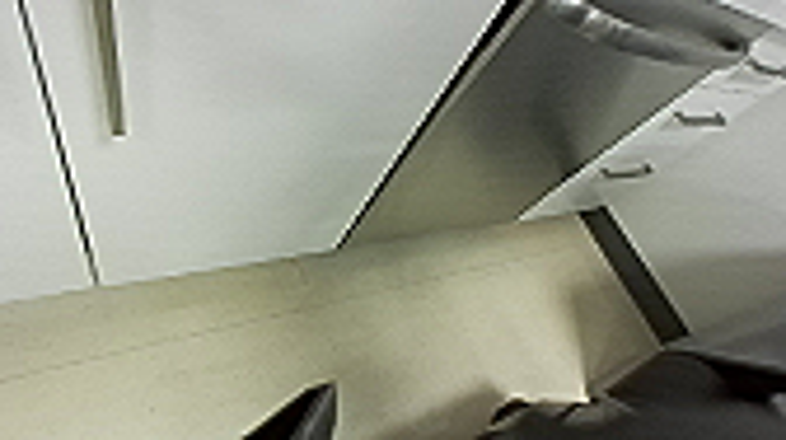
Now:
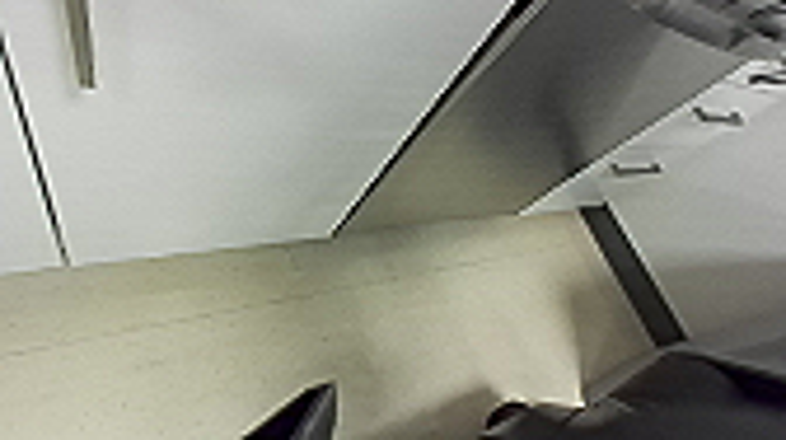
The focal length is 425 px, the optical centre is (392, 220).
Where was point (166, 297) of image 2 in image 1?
[186, 311]
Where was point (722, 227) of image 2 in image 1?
[717, 223]
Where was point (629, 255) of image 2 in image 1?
[629, 254]
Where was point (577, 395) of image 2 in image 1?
[582, 392]
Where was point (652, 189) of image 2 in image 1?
[647, 191]
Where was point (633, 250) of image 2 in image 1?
[634, 250]
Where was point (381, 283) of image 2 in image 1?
[386, 291]
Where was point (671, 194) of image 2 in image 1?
[666, 193]
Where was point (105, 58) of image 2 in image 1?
[131, 105]
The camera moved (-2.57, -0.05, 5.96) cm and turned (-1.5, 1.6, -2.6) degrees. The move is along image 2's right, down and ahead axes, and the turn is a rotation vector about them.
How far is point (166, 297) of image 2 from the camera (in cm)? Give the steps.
In image 1: (186, 311)
Lens distortion: small
With the camera's turn undone = (186, 311) rotated by (1.5, -1.6, 2.6) degrees = (168, 291)
Shift in y = 291 − 297 = -6 px, too small to triangulate
Depth ≈ 82.2 cm
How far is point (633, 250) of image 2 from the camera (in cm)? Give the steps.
In image 1: (634, 250)
Lens distortion: small
With the camera's turn undone = (634, 250) rotated by (1.5, -1.6, 2.6) degrees = (617, 249)
Shift in x = 617 − 633 = -16 px
Pixels from centre = 617 − 392 = 225 px
Depth = (focal length × move right − pixels from centre × move ahead) / shift = (425 × (-2.57) − 225 × 5.96) / (-16) = (-1092.25 − 1341) / (-16) = -2433.25 / (-16) = 152.1 cm
